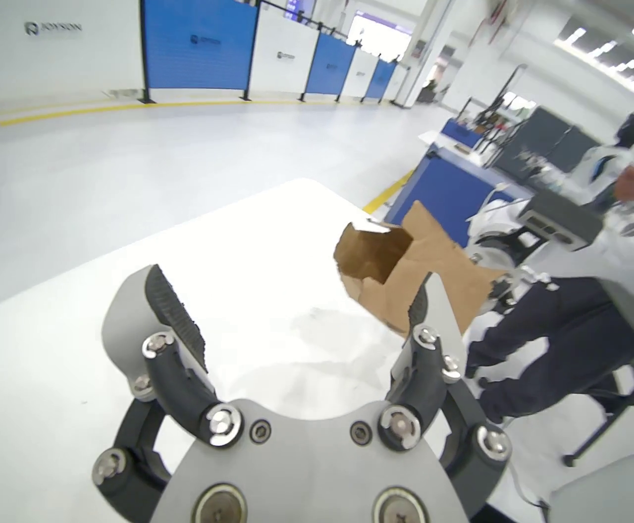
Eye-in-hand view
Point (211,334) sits 340 mm from the camera.
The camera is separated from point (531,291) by 866 mm.
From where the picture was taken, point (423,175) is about 1056 mm away.
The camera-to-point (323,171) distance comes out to 2369 mm.
